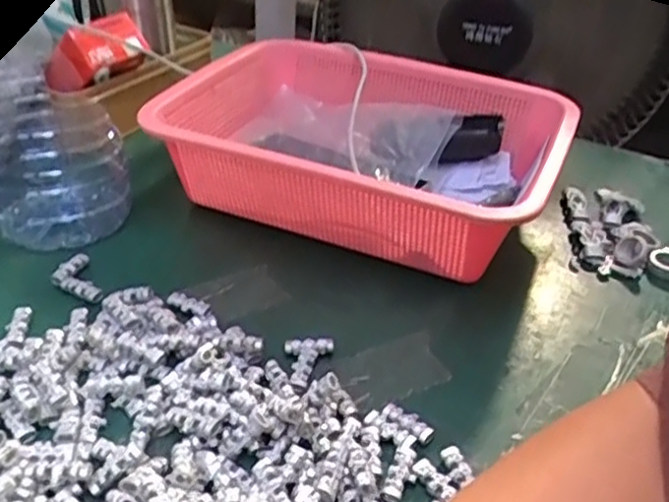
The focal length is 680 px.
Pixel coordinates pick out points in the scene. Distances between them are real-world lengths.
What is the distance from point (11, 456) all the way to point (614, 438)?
10.91 inches

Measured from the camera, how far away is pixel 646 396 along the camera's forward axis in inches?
11.59

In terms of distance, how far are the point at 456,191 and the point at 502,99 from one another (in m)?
0.086

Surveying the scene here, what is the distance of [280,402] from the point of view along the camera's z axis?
36.3cm

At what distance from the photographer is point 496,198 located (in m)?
0.545

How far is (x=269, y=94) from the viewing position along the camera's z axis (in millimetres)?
624

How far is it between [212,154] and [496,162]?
0.741ft

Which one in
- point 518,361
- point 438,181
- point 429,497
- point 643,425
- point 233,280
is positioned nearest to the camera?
point 643,425

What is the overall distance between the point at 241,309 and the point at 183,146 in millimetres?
131

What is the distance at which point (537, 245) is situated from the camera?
527 millimetres

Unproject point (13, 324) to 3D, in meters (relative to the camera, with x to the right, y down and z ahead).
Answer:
(-0.198, 0.045, 0.422)

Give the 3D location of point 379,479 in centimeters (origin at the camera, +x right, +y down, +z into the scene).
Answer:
(2.2, 11.5, 34.4)

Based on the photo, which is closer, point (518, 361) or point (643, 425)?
point (643, 425)

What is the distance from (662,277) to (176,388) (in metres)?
0.352

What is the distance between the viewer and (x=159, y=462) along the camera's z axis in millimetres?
344

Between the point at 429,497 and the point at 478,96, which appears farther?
the point at 478,96

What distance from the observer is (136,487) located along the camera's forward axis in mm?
320

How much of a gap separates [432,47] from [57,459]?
1.764 ft

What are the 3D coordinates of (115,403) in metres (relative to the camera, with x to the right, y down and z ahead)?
(-0.121, 0.084, 0.379)

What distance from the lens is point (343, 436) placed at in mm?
363

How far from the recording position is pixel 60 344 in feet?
1.350

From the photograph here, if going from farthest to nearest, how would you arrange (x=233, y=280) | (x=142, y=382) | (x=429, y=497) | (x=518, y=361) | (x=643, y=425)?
(x=233, y=280) > (x=518, y=361) > (x=142, y=382) > (x=429, y=497) > (x=643, y=425)
